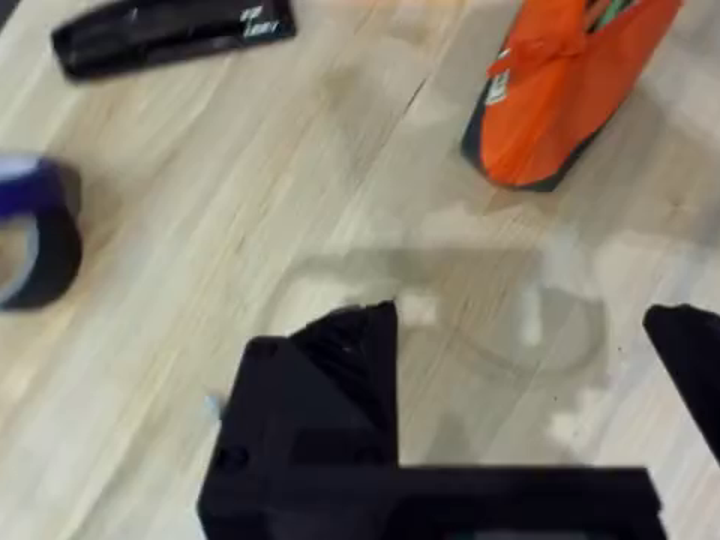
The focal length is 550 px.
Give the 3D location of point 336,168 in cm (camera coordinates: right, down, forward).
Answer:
(-1.7, -7.7, 41.9)

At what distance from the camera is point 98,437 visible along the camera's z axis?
421 millimetres

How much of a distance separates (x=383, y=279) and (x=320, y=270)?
0.157 ft

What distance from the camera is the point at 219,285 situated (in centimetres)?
42.1

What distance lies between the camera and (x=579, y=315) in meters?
0.39

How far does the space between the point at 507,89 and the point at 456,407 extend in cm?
22.4

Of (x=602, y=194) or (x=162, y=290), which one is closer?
(x=602, y=194)

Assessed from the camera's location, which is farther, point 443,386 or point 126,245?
point 126,245

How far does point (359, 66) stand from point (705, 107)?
0.26 meters

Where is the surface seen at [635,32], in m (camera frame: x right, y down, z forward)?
(0.175, -0.151, 0.337)

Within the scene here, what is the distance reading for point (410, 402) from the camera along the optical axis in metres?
0.40

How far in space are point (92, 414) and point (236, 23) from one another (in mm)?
312

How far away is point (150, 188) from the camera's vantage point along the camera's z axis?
0.43 meters

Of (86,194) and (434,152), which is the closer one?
(434,152)

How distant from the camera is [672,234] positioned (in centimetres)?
38.6

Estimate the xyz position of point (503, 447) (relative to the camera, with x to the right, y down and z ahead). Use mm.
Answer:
(104, 129, 387)

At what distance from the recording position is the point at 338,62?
0.43 m

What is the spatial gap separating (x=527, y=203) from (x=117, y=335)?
32.4cm

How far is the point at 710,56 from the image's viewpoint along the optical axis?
0.40 m

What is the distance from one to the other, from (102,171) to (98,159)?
1.0cm

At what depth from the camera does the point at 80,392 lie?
42.5 cm
